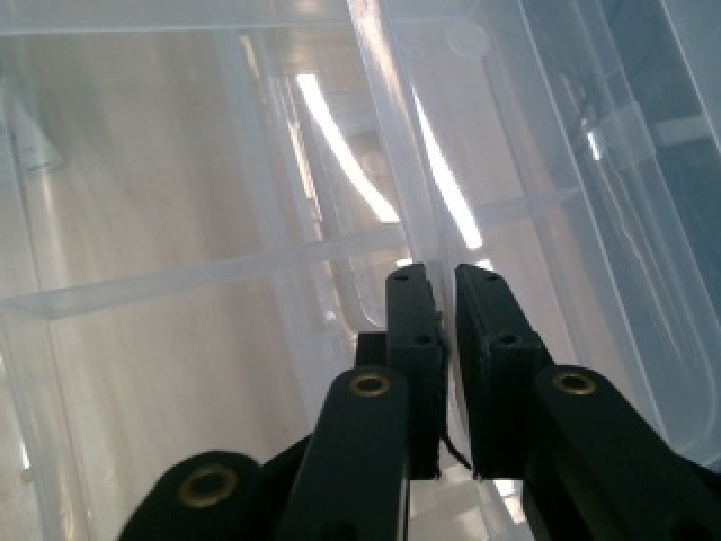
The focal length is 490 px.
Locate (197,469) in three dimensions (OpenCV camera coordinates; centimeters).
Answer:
(-1.9, 2.4, 6.0)

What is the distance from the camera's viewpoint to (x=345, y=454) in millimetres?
60

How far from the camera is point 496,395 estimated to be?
78 mm

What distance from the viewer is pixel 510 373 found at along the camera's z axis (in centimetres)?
7.7

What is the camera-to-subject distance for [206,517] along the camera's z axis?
53 millimetres

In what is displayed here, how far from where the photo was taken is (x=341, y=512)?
51mm

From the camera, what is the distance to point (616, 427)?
6.1cm

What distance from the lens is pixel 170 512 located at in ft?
0.177

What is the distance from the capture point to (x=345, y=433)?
2.49 inches

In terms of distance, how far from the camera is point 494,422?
0.079m

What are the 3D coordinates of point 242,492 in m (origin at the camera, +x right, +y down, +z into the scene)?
(-0.013, 0.025, 0.056)

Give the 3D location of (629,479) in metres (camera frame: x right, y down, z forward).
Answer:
(0.030, 0.024, 0.053)
